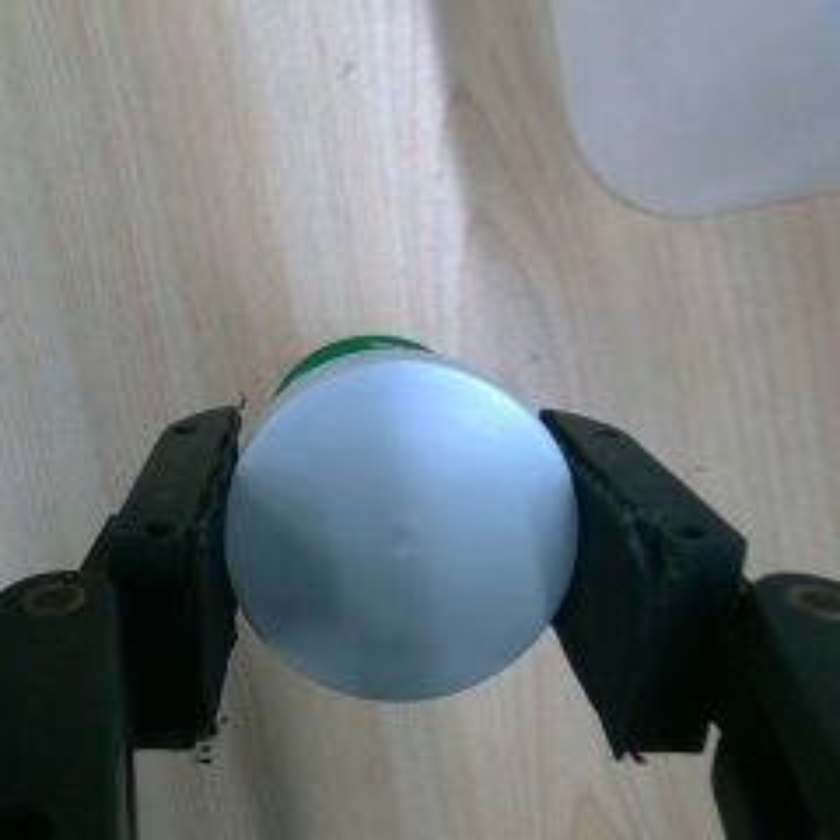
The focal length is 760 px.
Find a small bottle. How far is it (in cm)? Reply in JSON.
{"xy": [400, 586], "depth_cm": 8.5}
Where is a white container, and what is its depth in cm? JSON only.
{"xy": [750, 103], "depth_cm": 17.3}
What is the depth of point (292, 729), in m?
0.188
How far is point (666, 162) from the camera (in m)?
0.175
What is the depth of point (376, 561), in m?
0.084
